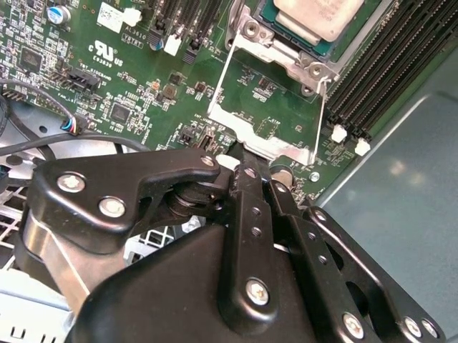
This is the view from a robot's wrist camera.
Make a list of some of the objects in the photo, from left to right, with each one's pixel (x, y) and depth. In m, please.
1. black cable: [11, 181]; 0.203 m
2. black cable: [48, 154]; 0.191 m
3. silver capacitor: [59, 15]; 0.150 m
4. black cable: [64, 109]; 0.171 m
5. green motherboard: [106, 70]; 0.174 m
6. black cable: [119, 148]; 0.207 m
7. black memory slot: [380, 43]; 0.165 m
8. black memory slot: [389, 98]; 0.181 m
9. black memory slot: [402, 51]; 0.169 m
10. black memory slot: [421, 47]; 0.167 m

